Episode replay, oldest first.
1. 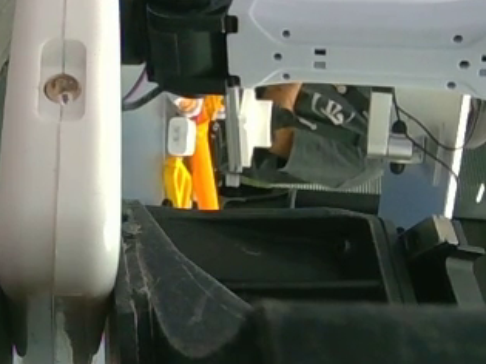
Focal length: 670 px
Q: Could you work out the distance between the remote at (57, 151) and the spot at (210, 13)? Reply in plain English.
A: Around 429 millimeters.
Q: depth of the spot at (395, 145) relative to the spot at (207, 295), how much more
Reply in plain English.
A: That's about 1011 millimeters.
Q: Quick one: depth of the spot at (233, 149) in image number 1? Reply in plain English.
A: Somewhere near 1544 millimeters.
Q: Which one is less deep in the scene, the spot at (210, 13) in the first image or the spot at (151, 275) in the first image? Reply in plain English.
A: The closer one is the spot at (151, 275) in the first image.
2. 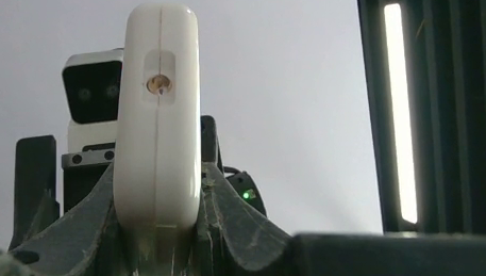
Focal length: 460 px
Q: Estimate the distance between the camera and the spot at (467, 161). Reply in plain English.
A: Close to 2309 millimeters.
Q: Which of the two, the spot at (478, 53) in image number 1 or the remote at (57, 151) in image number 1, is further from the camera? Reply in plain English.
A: the spot at (478, 53) in image number 1
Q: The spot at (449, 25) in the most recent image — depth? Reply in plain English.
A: Close to 2315 millimeters.
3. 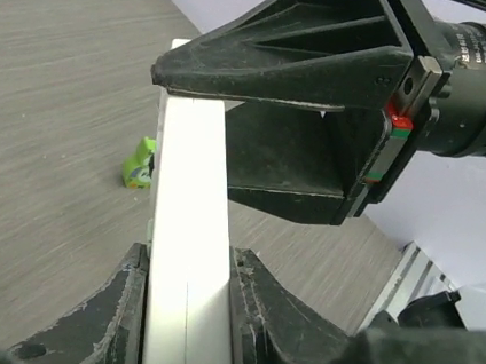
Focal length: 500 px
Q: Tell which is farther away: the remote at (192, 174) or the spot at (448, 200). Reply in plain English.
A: Looks like the spot at (448, 200).
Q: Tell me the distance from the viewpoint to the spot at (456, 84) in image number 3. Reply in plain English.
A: It's roughly 201 millimeters from the lens.
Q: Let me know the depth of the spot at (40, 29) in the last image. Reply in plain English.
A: Its depth is about 635 millimeters.
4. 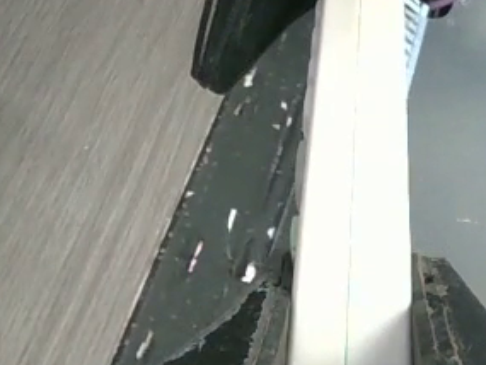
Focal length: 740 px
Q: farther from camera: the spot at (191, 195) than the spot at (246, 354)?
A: yep
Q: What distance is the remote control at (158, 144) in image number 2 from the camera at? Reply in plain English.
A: The camera is 88 millimeters from the remote control at (158, 144) in image number 2.
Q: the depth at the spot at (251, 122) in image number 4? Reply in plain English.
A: I'd estimate 465 millimeters.
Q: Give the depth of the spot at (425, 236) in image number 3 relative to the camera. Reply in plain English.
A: The depth is 842 millimeters.
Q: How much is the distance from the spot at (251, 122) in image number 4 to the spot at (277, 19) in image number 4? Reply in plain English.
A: Looks like 277 millimeters.
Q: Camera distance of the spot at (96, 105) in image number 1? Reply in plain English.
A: Estimated at 94 millimeters.
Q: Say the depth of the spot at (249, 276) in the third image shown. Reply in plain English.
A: Close to 114 millimeters.
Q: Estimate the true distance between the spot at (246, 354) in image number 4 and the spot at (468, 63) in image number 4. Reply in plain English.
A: I'd say 553 millimeters.
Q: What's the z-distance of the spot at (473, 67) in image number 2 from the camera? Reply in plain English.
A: I'd estimate 2211 millimeters.
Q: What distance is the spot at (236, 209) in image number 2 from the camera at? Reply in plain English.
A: The depth is 100 millimeters.
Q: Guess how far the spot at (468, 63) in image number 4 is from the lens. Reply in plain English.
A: Its depth is about 596 millimeters.
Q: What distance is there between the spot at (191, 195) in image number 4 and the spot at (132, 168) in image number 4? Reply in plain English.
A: Around 37 millimeters, point to point.
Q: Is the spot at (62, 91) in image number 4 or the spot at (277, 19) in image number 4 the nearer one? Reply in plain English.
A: The spot at (277, 19) in image number 4 is closer.
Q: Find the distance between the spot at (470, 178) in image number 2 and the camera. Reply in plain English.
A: The camera is 2335 millimeters from the spot at (470, 178) in image number 2.
